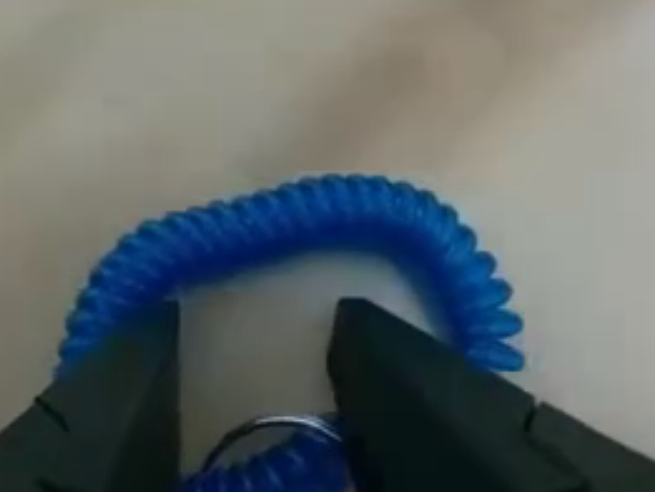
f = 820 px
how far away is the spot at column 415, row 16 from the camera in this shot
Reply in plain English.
Looks like 12.1 centimeters.
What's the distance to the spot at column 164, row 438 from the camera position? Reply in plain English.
8.4 centimeters.
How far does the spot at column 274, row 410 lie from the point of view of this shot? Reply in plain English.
Close to 10.9 centimeters.
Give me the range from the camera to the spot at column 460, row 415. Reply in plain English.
Around 7.7 centimeters.
